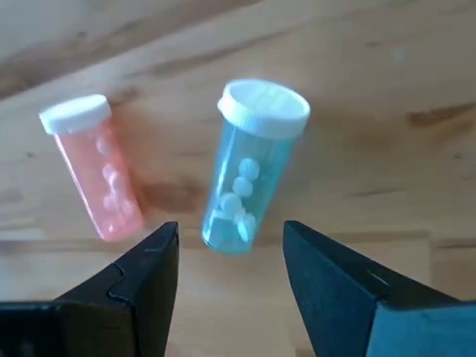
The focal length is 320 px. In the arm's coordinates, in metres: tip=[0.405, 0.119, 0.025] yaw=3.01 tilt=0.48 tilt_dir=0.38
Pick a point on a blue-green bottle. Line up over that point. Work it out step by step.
Blue-green bottle: pixel (248, 170)
Spot straight below the gripper: (247, 214)
Offset right in the image ≈ 0.000 m
Offset up in the image ≈ 0.018 m
Image right, in the arm's axes = (cos(yaw), sin(yaw)) = (cos(3.01), sin(3.01)) = (-0.991, 0.131)
Image up, in the arm's axes = (-sin(yaw), cos(yaw)) = (-0.131, -0.991)
Move = offset right × image right + offset up × image up = 0.000 × (-0.991, 0.131) + 0.018 × (-0.131, -0.991) = (-0.002, -0.018) m
Goal = tip + move = (0.405, 0.119) + (-0.002, -0.018) = (0.403, 0.101) m
Length of the move = √((-0.002)² + (-0.018)²) = 0.018 m
Lined up before moving (within 0.02 m)? 0.018 < 0.02, so yes
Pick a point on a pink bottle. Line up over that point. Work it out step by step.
Pink bottle: pixel (93, 166)
Spot straight below the gripper: (247, 214)
Offset right in the image ≈ -0.071 m
Offset up in the image ≈ 0.002 m
Image right, in the arm's axes = (cos(yaw), sin(yaw)) = (cos(3.01), sin(3.01)) = (-0.991, 0.131)
Image up, in the arm's axes = (-sin(yaw), cos(yaw)) = (-0.131, -0.991)
Move = offset right × image right + offset up × image up = -0.071 × (-0.991, 0.131) + 0.002 × (-0.131, -0.991) = (0.070, -0.011) m
Goal = tip + move = (0.405, 0.119) + (0.070, -0.011) = (0.475, 0.108) m
Length of the move = √(0.070² + (-0.011)²) = 0.071 m
Lined up before moving (within 0.02 m)? 0.071 ≥ 0.02, so no
